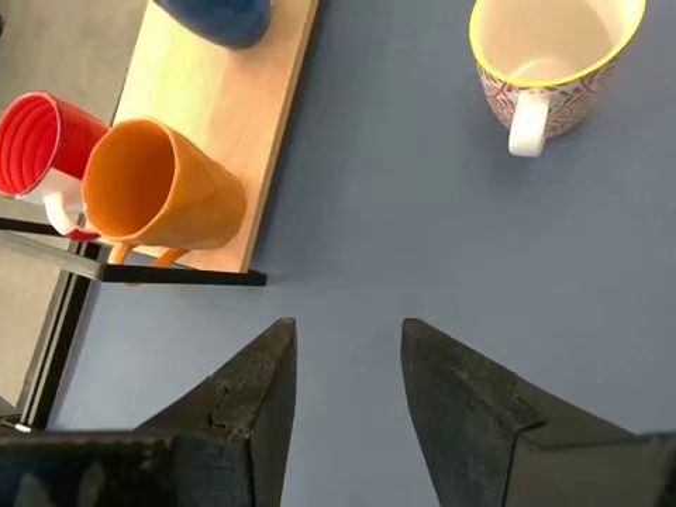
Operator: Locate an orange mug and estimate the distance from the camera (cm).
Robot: x=157, y=190, 35.1 centimetres
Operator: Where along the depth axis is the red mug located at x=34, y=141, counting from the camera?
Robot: I'd estimate 35.9 centimetres.
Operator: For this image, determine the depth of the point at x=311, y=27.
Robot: Estimated at 42.2 centimetres.
